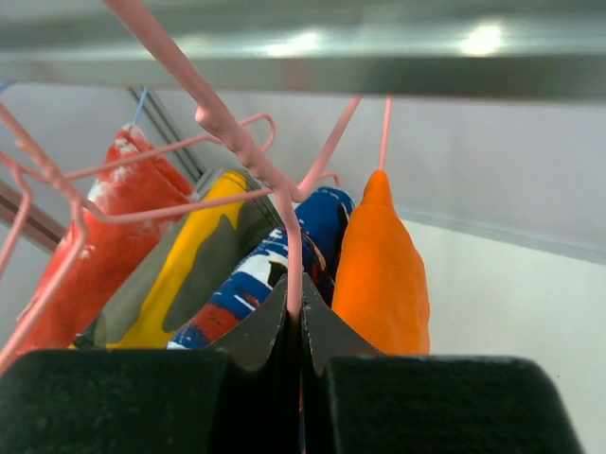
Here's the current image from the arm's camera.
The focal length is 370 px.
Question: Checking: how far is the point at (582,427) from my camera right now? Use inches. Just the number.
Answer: 16.0

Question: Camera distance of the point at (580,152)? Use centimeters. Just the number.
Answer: 41.7

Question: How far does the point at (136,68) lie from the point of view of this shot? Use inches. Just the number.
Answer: 3.6

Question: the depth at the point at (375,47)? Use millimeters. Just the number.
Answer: 62

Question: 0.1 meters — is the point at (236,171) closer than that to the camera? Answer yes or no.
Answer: no

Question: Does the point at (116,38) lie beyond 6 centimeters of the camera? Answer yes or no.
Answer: yes

